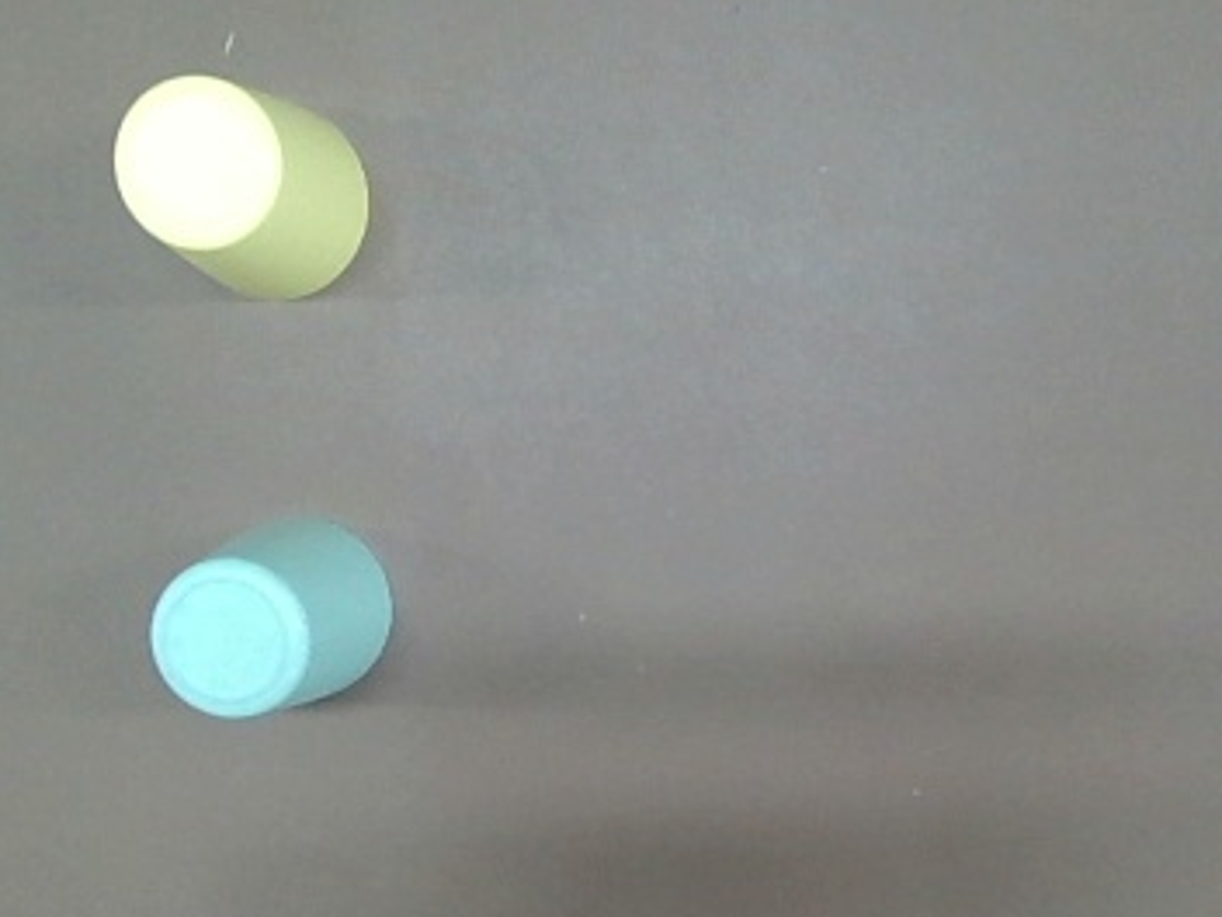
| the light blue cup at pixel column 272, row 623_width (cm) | 6.3 |
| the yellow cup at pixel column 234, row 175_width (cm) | 6.6 |
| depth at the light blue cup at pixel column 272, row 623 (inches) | 18.2 |
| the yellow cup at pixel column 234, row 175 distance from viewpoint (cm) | 44.1 |
